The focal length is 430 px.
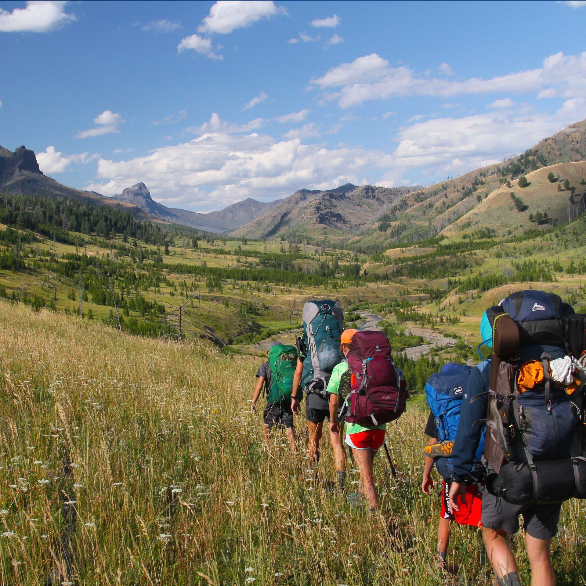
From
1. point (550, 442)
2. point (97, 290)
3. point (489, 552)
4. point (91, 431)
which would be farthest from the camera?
point (97, 290)

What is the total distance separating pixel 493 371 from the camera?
9.96ft

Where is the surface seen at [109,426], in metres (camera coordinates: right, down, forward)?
(-2.22, 1.61, 5.15)

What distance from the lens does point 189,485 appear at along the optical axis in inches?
166

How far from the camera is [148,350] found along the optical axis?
472 inches

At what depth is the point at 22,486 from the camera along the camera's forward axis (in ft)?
11.3

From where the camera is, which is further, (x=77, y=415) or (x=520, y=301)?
(x=77, y=415)

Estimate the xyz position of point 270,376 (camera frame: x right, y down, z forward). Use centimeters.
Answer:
(-37, 135, 688)

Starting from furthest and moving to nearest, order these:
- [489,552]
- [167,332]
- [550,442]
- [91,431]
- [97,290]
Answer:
[97,290] > [167,332] > [91,431] > [489,552] > [550,442]

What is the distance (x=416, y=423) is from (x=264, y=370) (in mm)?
3714

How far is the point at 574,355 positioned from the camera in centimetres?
299

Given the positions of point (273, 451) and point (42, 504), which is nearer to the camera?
point (42, 504)

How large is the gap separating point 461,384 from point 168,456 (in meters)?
3.15

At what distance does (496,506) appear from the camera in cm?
311

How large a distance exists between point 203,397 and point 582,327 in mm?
5917

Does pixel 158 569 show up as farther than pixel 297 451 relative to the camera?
No

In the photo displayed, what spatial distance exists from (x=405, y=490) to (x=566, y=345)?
2711mm

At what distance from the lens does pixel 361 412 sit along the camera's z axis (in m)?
4.31

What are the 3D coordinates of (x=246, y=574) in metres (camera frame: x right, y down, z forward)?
(-0.33, 1.98, 3.00)

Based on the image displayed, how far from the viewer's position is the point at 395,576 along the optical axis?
10.2 feet

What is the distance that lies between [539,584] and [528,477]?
92 centimetres

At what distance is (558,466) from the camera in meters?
2.84

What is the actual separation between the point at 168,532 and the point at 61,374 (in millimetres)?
4098
